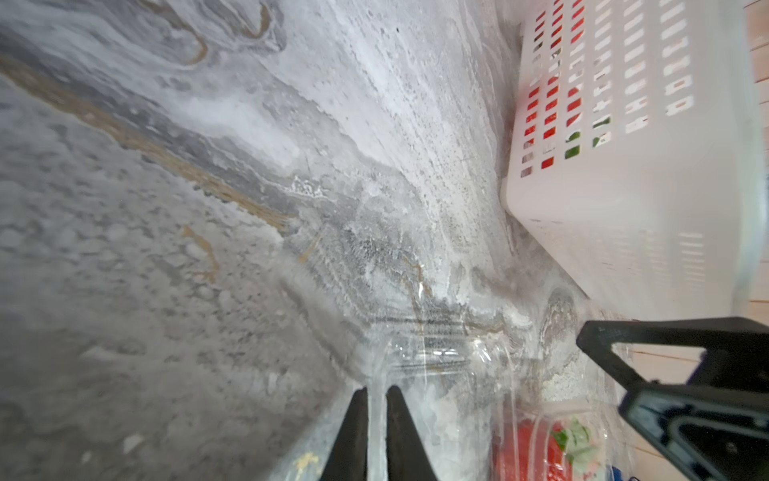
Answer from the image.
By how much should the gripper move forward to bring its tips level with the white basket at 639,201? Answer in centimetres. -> It's 6 centimetres.
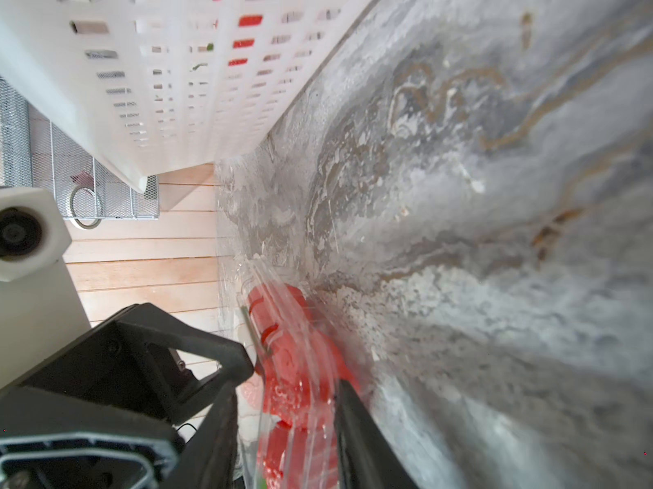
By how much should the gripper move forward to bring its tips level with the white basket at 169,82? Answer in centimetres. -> It's 6 centimetres.
